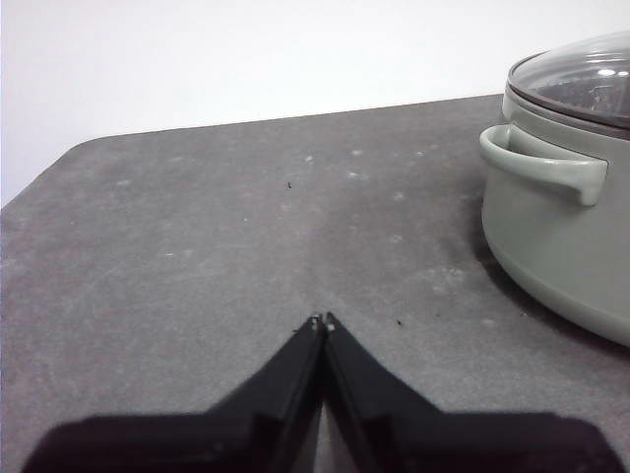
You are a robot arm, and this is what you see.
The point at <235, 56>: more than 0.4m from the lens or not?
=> Yes.
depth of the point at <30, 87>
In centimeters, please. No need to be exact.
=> 69cm or so.
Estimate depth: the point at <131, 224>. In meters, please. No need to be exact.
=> It's about 0.47m away.
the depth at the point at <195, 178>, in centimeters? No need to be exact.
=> 56cm from the camera.
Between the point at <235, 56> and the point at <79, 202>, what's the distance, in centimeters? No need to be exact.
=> 34cm or so.
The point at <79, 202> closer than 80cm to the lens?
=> Yes.
